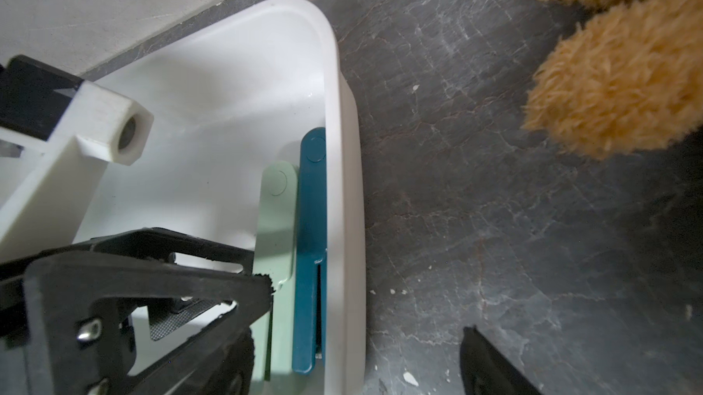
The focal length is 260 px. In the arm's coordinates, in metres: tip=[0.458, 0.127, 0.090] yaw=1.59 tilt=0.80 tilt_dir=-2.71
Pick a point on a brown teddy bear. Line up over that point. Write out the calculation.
Brown teddy bear: at (647, 73)
Going straight down, the gripper lands at: (407, 306)
Error right in the image ≈ 0.094 m
Error up in the image ≈ 0.078 m
Image right, in the arm's axes = (cos(yaw), sin(yaw)) = (cos(1.59), sin(1.59)) = (-0.019, 1.000)
Image up, in the arm's axes = (-sin(yaw), cos(yaw)) = (-1.000, -0.019)
Move = error right × image right + error up × image up = 0.094 × (-0.019, 1.000) + 0.078 × (-1.000, -0.019) = (-0.080, 0.093) m
Goal = tip + move = (0.458, 0.127) + (-0.080, 0.093) = (0.378, 0.220) m
Distance to move = √((-0.080)² + 0.093²) = 0.123 m
Already lined up (within 0.02 m)? 0.123 ≥ 0.02, so no
